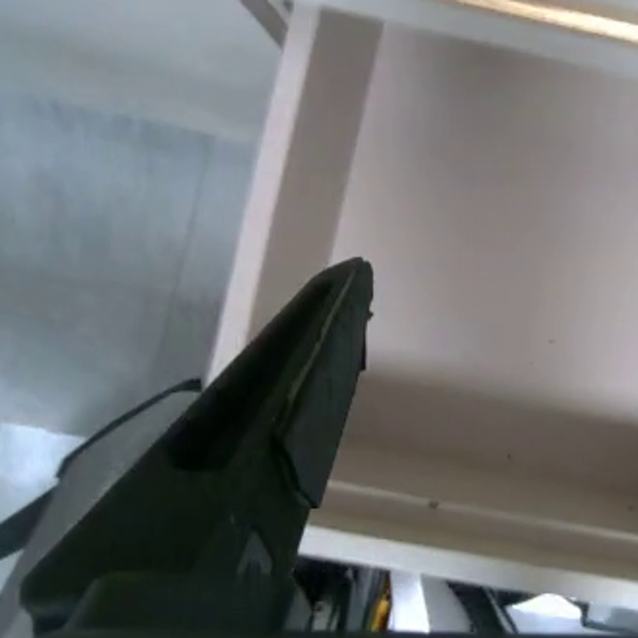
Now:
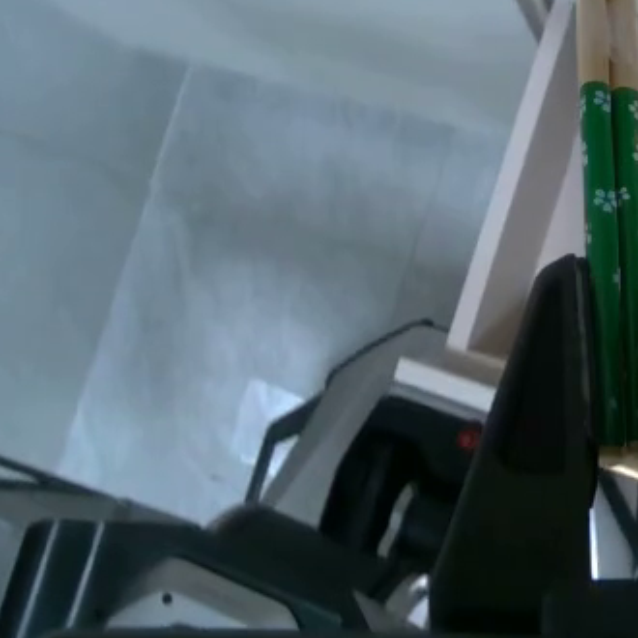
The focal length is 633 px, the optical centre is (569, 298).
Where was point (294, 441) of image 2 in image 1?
[16, 560]
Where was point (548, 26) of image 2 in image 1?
[291, 28]
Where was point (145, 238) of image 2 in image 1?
out of view
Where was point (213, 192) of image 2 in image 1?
out of view
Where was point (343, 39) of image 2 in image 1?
[14, 35]
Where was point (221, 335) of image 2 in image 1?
out of view
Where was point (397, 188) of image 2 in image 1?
[145, 210]
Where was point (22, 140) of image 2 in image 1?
out of view
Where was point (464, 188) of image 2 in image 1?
[234, 206]
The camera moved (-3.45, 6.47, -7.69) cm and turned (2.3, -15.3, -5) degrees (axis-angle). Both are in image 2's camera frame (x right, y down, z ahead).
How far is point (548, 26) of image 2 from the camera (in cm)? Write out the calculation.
In image 1: (291, 28)
Lens distortion: small
With the camera's turn undone = (291, 28) rotated by (-2.3, 15.3, 5) degrees = (499, 61)
Shift in x = 499 − 548 = -49 px
Pixels from centre = 499 − 569 = -70 px
Depth = (focal length × move right − pixels from centre × move ahead) ÷ shift = (633 × (-3.45) − (-70) × (-7.69)) ÷ (-49) = (-2183.85 − 538.3) ÷ (-49) = -2722.15 ÷ (-49) = 55.6 cm
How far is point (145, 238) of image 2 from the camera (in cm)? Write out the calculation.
In image 1: out of view, so can't triangulate
Depth by eye ≈ 120.0 cm
